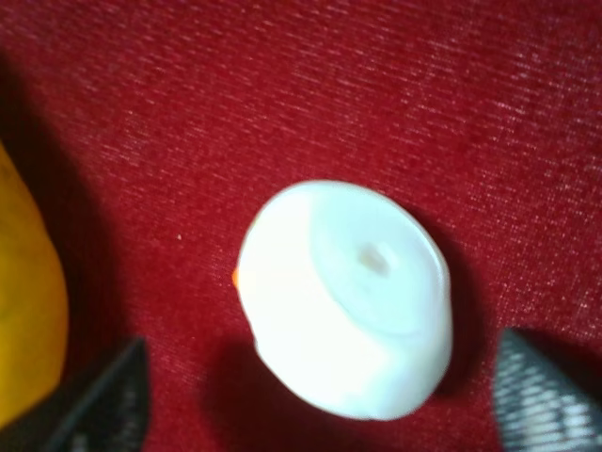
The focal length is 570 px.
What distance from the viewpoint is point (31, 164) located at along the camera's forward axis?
149 millimetres

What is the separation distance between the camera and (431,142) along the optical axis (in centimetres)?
12.8

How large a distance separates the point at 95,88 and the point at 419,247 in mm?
89

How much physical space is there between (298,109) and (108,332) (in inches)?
2.93

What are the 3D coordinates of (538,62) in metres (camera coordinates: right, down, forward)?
(0.050, -0.035, 0.123)

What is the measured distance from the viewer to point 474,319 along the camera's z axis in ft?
0.421

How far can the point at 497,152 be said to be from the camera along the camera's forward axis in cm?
12.5

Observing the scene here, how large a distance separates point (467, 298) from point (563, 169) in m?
0.034

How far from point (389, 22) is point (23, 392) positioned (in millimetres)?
112

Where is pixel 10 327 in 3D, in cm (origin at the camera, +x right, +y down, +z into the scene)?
(-5.9, 2.0, 11.7)

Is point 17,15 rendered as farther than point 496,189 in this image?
Yes

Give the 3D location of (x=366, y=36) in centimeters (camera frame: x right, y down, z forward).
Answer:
(1.4, -4.3, 13.0)

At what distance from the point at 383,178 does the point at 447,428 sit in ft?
0.193

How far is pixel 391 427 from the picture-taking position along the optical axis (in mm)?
134

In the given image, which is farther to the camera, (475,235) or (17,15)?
(17,15)

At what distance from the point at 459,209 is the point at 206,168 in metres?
0.060

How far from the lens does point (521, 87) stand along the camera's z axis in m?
0.124

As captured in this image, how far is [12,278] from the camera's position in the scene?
4.71 inches

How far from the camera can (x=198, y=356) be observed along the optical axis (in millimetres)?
143

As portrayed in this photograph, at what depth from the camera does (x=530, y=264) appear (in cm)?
12.5
